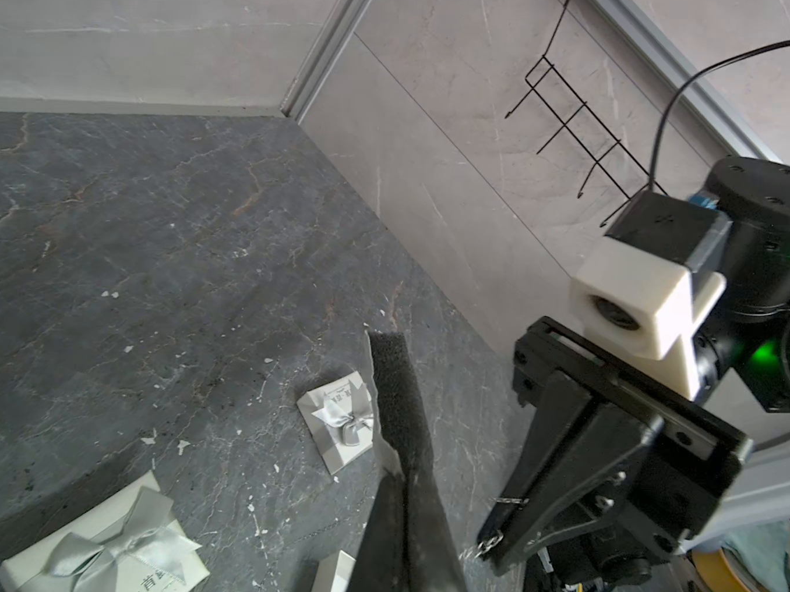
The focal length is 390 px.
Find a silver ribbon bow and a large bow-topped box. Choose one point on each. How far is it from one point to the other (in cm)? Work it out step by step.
Silver ribbon bow: pixel (340, 418), depth: about 39.1 cm
Large bow-topped box: pixel (99, 578), depth: about 21.5 cm
Difference in the image plane: about 10.5 cm
Depth difference = 39.1 - 21.5 = 17.6 cm
Straight-line distance = sqrt(difference in the image plane^2 + depth difference^2) = sqrt(10.5^2 + 17.6^2) = 20.5 cm
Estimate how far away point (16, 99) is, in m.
0.399
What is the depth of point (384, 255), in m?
0.683
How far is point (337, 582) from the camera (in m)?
0.301
